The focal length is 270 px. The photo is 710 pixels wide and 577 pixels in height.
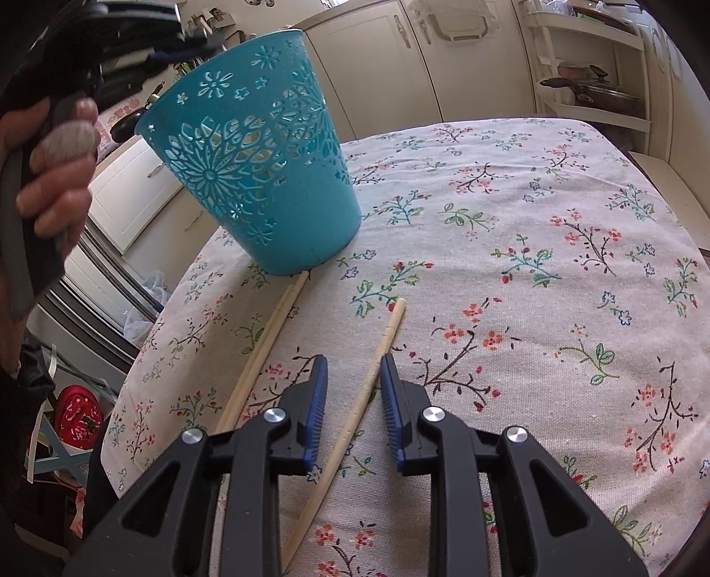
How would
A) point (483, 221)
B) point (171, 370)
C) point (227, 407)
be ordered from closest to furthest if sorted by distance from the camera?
point (227, 407) → point (483, 221) → point (171, 370)

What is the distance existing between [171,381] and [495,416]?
0.227 m

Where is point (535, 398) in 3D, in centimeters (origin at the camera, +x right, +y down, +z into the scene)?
(7.5, 4.2, 9.0)

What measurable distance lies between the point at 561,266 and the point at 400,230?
0.369 ft

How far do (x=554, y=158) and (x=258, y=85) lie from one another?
0.246 meters

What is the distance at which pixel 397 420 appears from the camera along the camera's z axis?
0.254ft

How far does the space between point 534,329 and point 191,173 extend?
204 millimetres

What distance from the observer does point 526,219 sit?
0.497ft

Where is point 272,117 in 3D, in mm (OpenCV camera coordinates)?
(-44, -96, 118)

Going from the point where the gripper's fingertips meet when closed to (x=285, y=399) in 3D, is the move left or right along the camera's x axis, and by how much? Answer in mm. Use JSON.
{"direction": "left", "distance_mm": 26}

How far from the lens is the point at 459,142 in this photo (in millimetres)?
246

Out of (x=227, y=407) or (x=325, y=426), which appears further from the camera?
(x=227, y=407)

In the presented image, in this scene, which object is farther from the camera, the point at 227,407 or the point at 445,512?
the point at 227,407

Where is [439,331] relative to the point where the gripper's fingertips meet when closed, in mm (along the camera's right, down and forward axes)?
(41, -19, 2)

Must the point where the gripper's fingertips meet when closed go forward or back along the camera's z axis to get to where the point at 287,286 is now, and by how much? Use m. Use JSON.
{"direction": "forward", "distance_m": 0.070}

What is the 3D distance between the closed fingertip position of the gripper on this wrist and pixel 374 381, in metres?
0.009

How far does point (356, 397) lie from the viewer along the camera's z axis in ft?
0.408

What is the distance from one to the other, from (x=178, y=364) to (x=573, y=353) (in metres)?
0.267

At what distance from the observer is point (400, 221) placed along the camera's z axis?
19.7 centimetres

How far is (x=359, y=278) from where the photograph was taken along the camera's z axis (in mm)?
176

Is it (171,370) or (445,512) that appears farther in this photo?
(171,370)

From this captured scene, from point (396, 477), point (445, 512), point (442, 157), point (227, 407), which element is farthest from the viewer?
point (442, 157)

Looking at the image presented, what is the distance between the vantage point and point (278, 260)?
19.2cm

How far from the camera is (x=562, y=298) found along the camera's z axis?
0.363 ft

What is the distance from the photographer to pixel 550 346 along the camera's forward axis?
0.329 ft

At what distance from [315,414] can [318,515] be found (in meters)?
0.057

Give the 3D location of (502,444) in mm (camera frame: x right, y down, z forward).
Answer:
(42, 42, 62)
